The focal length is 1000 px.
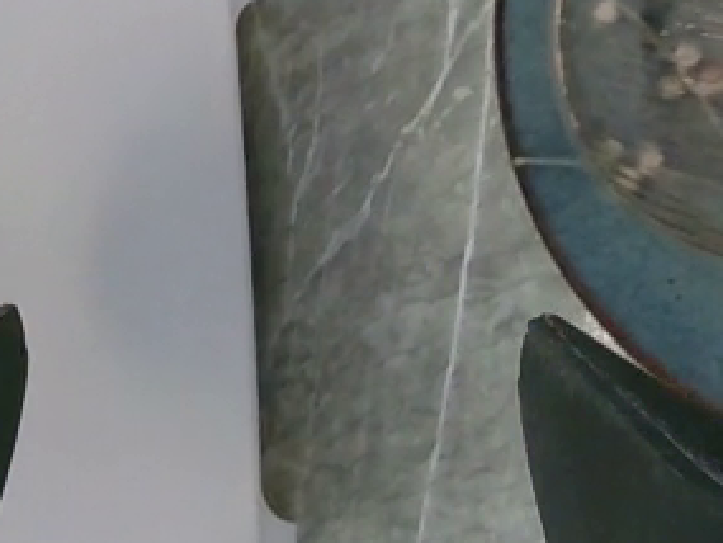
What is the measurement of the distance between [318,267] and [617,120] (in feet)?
0.615

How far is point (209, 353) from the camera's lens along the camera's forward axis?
1.331 feet

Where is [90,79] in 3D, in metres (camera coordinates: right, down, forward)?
(-0.105, -0.074, 0.374)

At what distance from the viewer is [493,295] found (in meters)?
0.348

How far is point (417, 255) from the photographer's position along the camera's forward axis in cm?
37.8

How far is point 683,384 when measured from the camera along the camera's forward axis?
0.795 ft

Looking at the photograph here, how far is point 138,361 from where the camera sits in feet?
1.240

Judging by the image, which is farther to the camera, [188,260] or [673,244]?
[188,260]

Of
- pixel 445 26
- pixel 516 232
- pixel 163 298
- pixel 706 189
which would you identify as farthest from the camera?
pixel 163 298

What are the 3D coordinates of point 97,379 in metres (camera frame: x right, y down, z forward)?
(-0.097, 0.039, 0.364)

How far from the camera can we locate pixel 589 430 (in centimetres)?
11.4

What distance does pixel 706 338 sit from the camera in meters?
0.240

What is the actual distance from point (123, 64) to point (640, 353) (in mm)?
236

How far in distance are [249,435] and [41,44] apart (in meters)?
0.179

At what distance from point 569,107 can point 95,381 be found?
198 mm

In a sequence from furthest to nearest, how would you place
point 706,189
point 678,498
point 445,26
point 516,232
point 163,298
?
point 163,298
point 445,26
point 516,232
point 706,189
point 678,498

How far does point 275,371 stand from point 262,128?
0.112 m

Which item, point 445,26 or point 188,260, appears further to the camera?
point 188,260

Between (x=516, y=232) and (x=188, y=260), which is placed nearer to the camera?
(x=516, y=232)

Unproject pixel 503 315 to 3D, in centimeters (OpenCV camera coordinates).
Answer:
(4.8, 1.5, 34.5)

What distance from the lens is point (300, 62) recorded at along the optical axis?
1.431 feet

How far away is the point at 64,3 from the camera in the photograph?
37.1 centimetres

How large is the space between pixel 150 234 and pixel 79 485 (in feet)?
0.324
